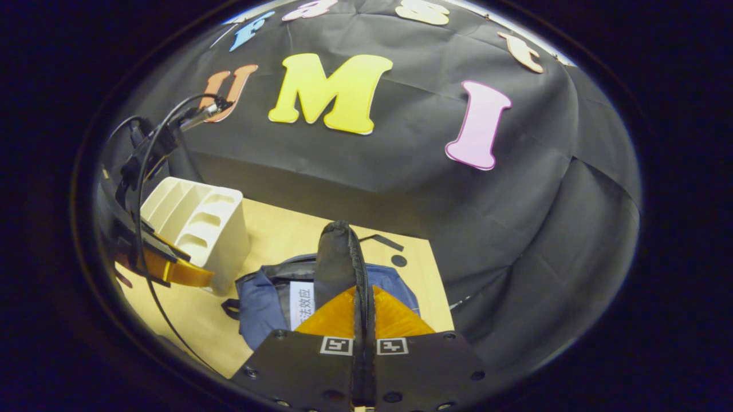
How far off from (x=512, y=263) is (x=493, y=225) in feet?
0.940

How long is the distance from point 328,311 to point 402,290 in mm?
382

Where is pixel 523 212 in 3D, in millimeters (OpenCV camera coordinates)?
(610, -50, 522)

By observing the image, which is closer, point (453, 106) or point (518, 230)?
point (453, 106)

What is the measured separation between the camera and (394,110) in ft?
1.419

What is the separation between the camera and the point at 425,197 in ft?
1.931

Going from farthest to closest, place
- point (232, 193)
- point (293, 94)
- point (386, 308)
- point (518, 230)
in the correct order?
1. point (518, 230)
2. point (293, 94)
3. point (232, 193)
4. point (386, 308)

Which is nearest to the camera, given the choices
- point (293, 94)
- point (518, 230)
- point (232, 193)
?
point (232, 193)

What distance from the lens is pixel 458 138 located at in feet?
1.426

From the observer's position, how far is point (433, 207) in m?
0.612

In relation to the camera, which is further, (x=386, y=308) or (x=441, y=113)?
(x=441, y=113)

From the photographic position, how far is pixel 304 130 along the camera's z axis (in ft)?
1.670

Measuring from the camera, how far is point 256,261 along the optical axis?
18.44 inches

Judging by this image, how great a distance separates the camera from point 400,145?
0.493 meters

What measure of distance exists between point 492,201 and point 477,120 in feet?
1.034

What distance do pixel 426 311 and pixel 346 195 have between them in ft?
1.584

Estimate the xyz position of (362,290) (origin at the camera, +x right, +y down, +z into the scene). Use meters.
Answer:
(0.000, 0.056, 0.132)

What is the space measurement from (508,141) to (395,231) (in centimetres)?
56.0

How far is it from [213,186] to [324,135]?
0.367 m

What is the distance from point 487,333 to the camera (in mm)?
611

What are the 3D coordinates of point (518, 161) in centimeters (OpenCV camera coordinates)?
(51.5, -23.3, 43.3)

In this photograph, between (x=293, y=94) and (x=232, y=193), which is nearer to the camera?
(x=232, y=193)

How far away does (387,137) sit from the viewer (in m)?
0.487
